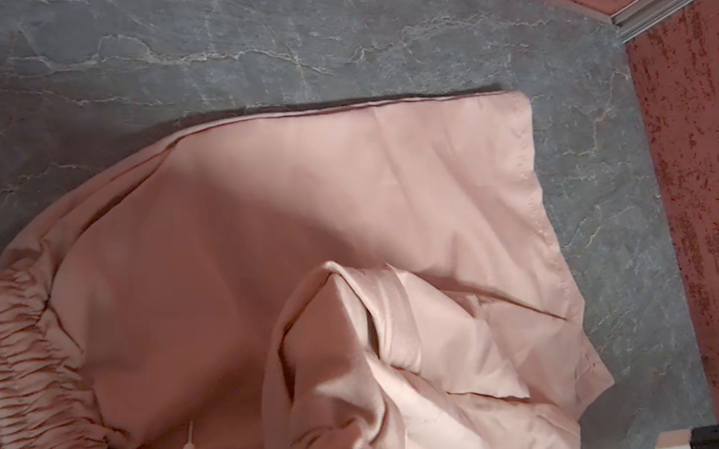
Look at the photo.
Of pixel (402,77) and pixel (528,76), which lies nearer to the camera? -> Pretty sure it's pixel (402,77).
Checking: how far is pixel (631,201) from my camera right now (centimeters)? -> Approximately 63.7 centimetres.
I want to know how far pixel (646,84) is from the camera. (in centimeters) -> The camera is 77.7 centimetres from pixel (646,84).
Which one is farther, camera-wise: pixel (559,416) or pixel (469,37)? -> The more distant is pixel (469,37).
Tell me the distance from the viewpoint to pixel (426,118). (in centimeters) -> 43.7 centimetres from the camera.
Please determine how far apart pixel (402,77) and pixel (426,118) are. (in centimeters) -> Close to 4.1 centimetres.
